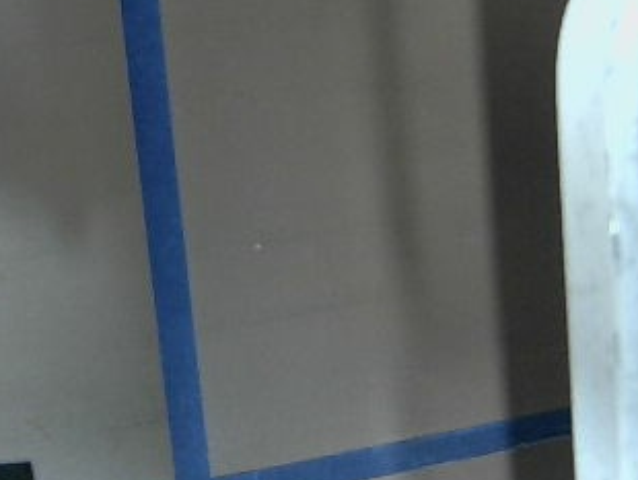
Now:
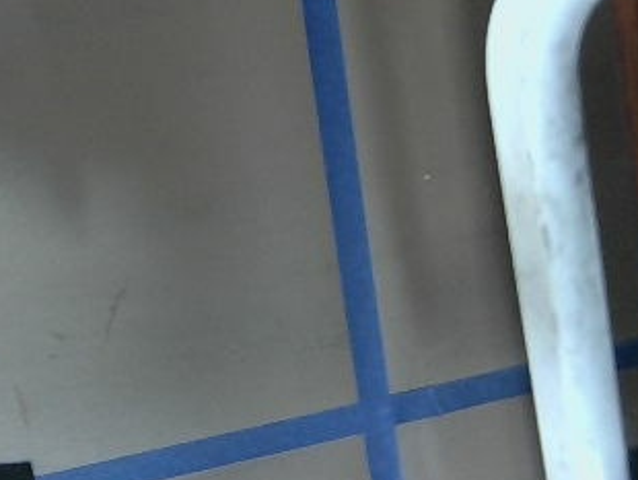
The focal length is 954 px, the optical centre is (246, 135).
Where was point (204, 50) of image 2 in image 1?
[16, 101]
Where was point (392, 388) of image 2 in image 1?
[212, 471]
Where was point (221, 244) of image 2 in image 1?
[28, 310]
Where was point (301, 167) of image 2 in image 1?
[120, 232]
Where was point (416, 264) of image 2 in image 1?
[244, 340]
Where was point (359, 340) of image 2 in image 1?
[178, 419]
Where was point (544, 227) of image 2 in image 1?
moved
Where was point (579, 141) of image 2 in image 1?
moved
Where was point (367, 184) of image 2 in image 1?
[192, 252]
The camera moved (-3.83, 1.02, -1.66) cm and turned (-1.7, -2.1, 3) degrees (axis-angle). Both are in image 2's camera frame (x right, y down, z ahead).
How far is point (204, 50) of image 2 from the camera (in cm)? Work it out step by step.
Match in image 1: (16, 101)
Lens distortion: small
Corrected for the turn = (16, 101) rotated by (1.7, 2.1, -3) degrees = (50, 84)
Shift in x = 50 - 204 = -154 px
Pixels from centre = 50 - 246 = -196 px
Depth = (focal length * move right - pixels from centre * move ahead) / shift = (954 * (-3.83) - (-196) * (-1.66)) / (-154) = (-3653.82 - 325.36) / (-154) = -3979.18 / (-154) = 25.8 cm
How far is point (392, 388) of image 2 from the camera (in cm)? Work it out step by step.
Match in image 1: (212, 471)
Lens distortion: small
Corrected for the turn = (212, 471) rotated by (1.7, 2.1, -3) degrees = (264, 440)
Shift in x = 264 - 392 = -128 px
Pixels from centre = 264 - 246 = 18 px
Depth = (focal length * move right - pixels from centre * move ahead) / shift = (954 * (-3.83) - 18 * (-1.66)) / (-128) = (-3653.82 - (-29.88)) / (-128) = -3623.94 / (-128) = 28.3 cm
